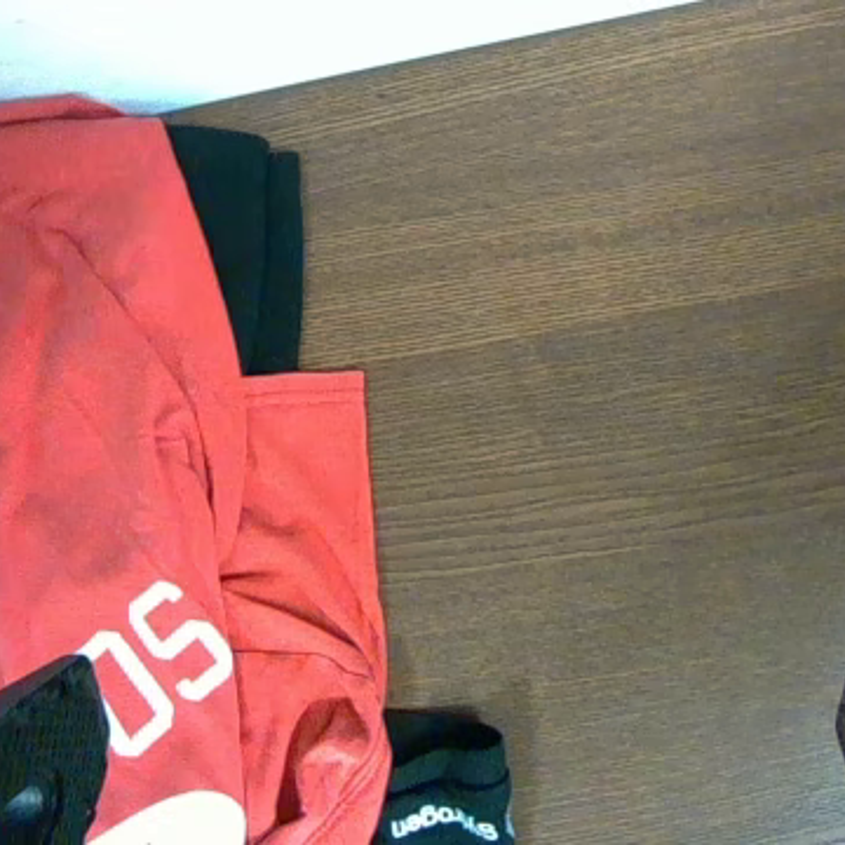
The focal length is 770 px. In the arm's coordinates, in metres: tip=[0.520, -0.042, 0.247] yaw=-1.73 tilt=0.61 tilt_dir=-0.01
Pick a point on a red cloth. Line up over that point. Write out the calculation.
Red cloth: pixel (62, 494)
Spot straight below the gripper: (531, 580)
Error right in the image ≈ -0.207 m
Error up in the image ≈ 0.035 m
Image right, in the arm's axes = (cos(yaw), sin(yaw)) = (cos(-1.73), sin(-1.73)) = (-0.159, -0.987)
Image up, in the arm's axes = (-sin(yaw), cos(yaw)) = (0.987, -0.159)
Move = error right × image right + error up × image up = -0.207 × (-0.159, -0.987) + 0.035 × (0.987, -0.159) = (0.067, 0.199) m
Goal = tip + move = (0.520, -0.042) + (0.067, 0.199) = (0.587, 0.157) m
Distance to move = √(0.067² + 0.199²) = 0.210 m
Lined up already (within 0.02 m)? 0.210 ≥ 0.02, so no
